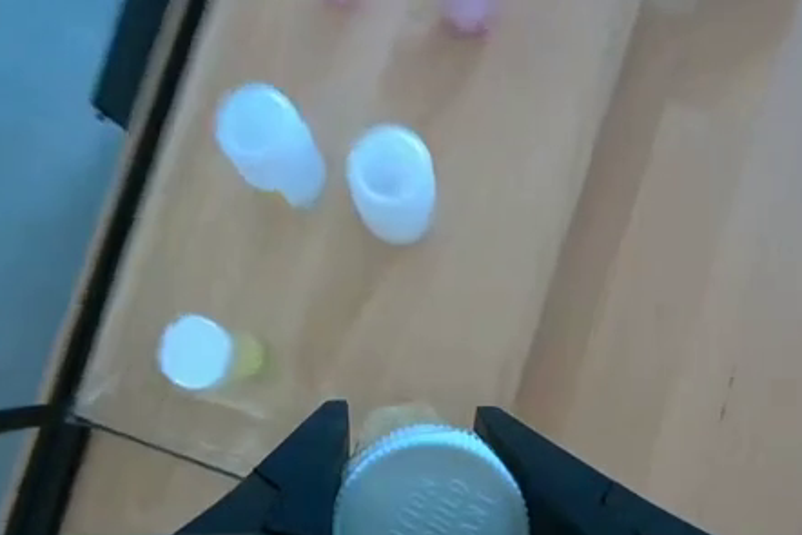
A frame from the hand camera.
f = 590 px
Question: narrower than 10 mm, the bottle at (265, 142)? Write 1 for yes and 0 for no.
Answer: 0

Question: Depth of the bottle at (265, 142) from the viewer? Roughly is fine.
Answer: About 217 mm.

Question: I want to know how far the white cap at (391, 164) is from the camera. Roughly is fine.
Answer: About 214 mm.

